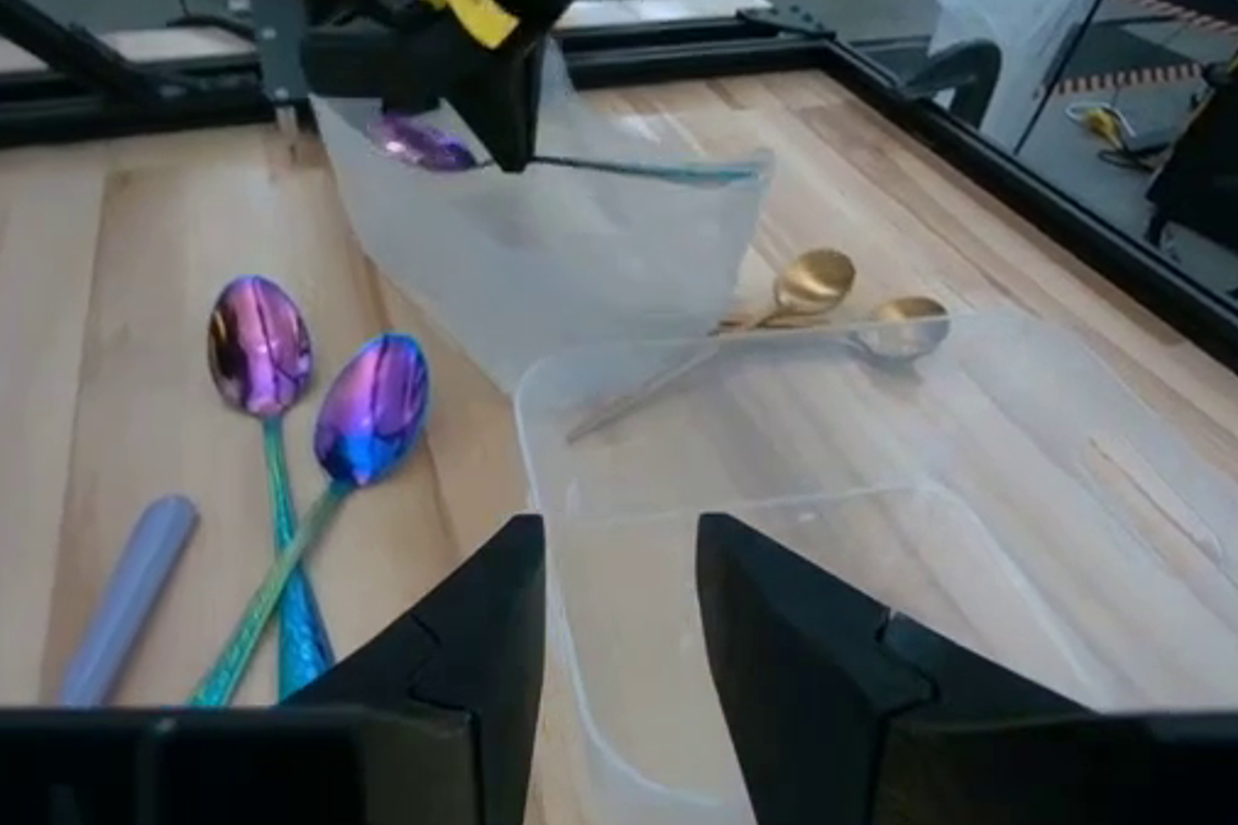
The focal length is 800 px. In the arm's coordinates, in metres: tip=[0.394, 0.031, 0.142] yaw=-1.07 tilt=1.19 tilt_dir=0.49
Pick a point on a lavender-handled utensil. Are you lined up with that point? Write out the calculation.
Lavender-handled utensil: pixel (126, 603)
Spot straight below the gripper: below the picture
Gap right in the picture ≈ -0.149 m
Gap up in the picture ≈ 0.080 m
Picture right, in the arm's axes = (cos(yaw), sin(yaw)) = (cos(-1.07), sin(-1.07)) = (0.480, -0.877)
Picture up, in the arm's axes = (-sin(yaw), cos(yaw)) = (0.877, 0.480)
Move = gap right × picture right + gap up × picture up = -0.149 × (0.480, -0.877) + 0.080 × (0.877, 0.480) = (-0.001, 0.169) m
Target = tip + move = (0.394, 0.031) + (-0.001, 0.169) = (0.393, 0.200) m
Length of the move = √((-0.001)² + 0.169²) = 0.169 m
Lined up (within 0.02 m)? 0.169 ≥ 0.02, so no
